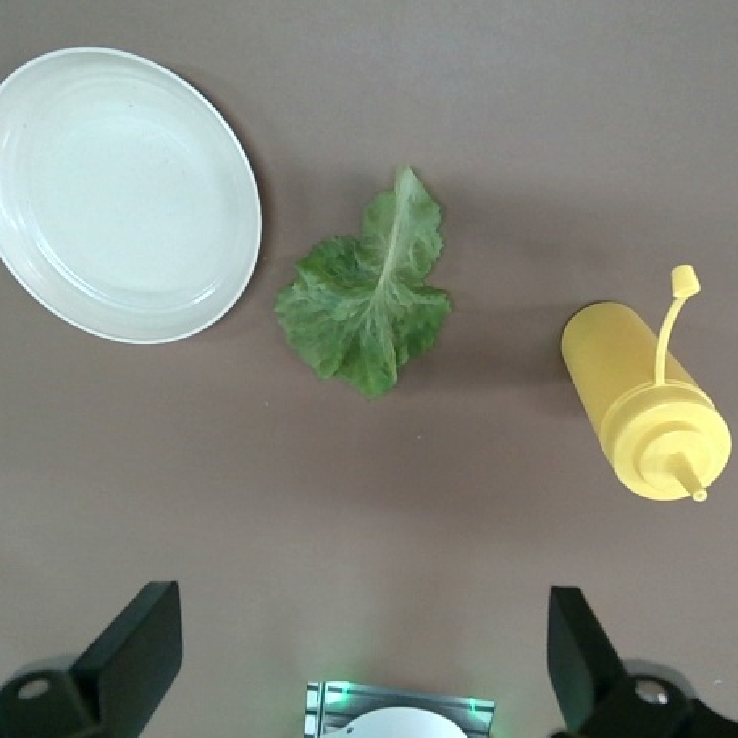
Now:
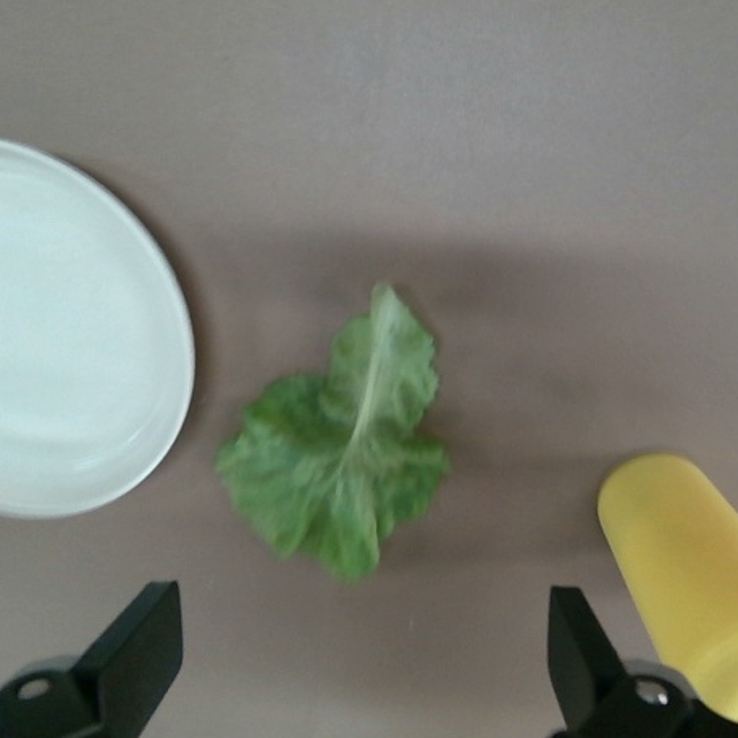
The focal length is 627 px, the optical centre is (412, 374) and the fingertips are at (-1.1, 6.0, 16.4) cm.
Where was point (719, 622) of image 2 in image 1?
[623, 385]
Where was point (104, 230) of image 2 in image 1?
[193, 120]
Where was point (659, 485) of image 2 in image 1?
[603, 319]
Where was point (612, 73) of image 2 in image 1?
[578, 3]
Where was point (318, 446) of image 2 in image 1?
[353, 291]
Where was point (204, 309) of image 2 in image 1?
[267, 186]
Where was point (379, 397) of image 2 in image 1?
[399, 251]
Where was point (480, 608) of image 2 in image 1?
[471, 424]
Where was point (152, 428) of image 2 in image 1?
[227, 279]
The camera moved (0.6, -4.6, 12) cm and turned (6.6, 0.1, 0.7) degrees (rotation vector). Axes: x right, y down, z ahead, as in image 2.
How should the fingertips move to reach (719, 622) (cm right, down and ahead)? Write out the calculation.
Match in image 1: (623, 385)
Lens distortion: small
Corrected for the turn = (623, 385) rotated by (-6.6, -0.1, -0.7) degrees = (624, 455)
Shift in y = 455 − 622 = -167 px
Pixels from centre = 455 − 374 = 81 px
Depth = (focal length × move down − pixels from centre × move ahead) ÷ shift = (627 × (-4.6) − 81 × 12) ÷ (-167) = (-2884.2 − 972) ÷ (-167) = -3856.2 ÷ (-167) = 23.1 cm
Right of the camera ≈ 11.4 cm
Down from the camera ≈ 9.3 cm
From the fingertips = (right, down, depth) − fingertips = (11.4, 9.3, 23.1) − (-1.1, 6.0, 16.4) = (12.5, 3.3, 6.7) cm
Between the fingers? no
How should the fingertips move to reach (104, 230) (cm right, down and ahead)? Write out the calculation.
Match in image 1: (193, 120)
Lens distortion: small
Corrected for the turn = (193, 120) rotated by (-6.6, -0.1, -0.7) degrees = (198, 203)
Shift in x = 198 − 104 = 94 px
Pixels from centre = 198 − 412 = -214 px
Depth = (focal length × move right − pixels from centre × move ahead) ÷ shift = (627 × 0.6 − (-214) × 12) ÷ 94 = (376.2 − (-2568)) ÷ 94 = 2944.2 ÷ 94 = 31.3 cm
Right of the camera ≈ -15.6 cm
Down from the camera ≈ -7.3 cm
From the fingertips = (right, down, depth) − fingertips = (-15.6, -7.3, 31.3) − (-1.1, 6.0, 16.4) = (-14.5, -13.3, 14.9) cm
Between the fingers? no
